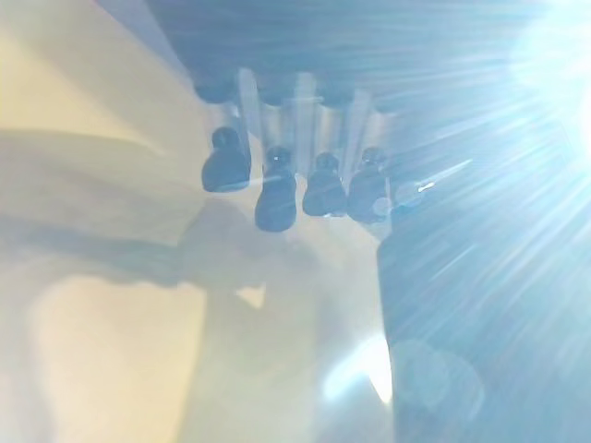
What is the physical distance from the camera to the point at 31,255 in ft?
0.203

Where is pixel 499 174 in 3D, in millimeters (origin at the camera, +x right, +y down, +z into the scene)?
(50, -16, 74)

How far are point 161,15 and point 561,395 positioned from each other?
11.9 cm

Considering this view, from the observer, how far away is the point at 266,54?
6.1cm

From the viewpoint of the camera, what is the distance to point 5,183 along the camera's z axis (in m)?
0.087

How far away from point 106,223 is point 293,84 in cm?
5.7

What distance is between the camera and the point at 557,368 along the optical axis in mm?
66

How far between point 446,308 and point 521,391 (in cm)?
2.2

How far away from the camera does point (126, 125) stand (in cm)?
12.2

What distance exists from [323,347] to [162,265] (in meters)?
0.046

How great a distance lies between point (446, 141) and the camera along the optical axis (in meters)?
0.070

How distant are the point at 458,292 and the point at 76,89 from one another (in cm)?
15.9

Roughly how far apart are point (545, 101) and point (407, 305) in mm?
57

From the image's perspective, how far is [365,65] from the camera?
0.197 ft

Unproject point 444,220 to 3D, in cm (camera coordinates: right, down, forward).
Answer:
(3.8, -0.5, 7.6)

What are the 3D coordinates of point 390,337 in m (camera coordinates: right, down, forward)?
(0.023, 0.026, 0.075)

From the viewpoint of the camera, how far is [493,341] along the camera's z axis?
7.0 centimetres

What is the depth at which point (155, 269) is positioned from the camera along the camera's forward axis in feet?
0.241
